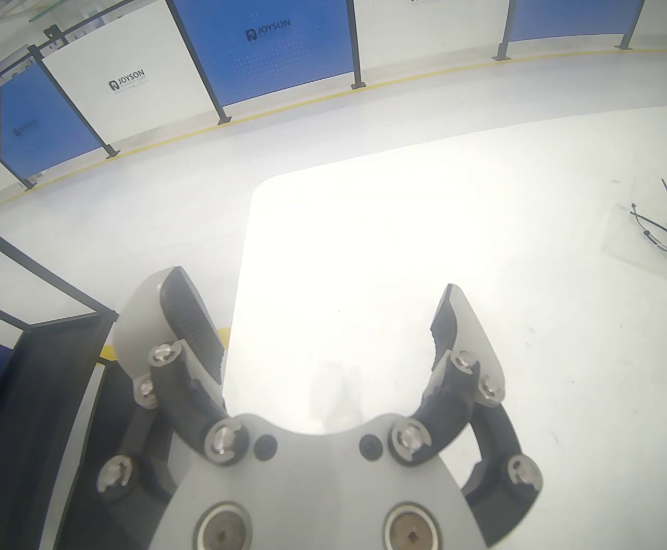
[request] From where this photo was taken, how far away is the point at (181, 229)?
[reply] about 166 centimetres
[request] Can you tell if the point at (399, 87) is more than 400 centimetres away from the camera?
[reply] no
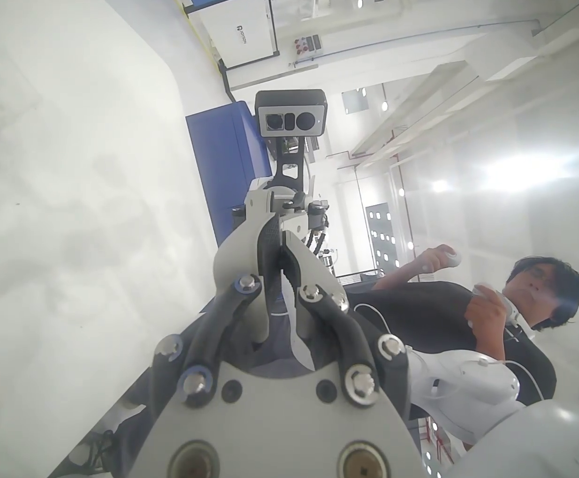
[request] From where this photo was taken, how far away is the point at (377, 177)?
[reply] about 709 centimetres
[request] Can you tell if the point at (138, 172) is more than 20 centimetres away from the camera?
[reply] yes
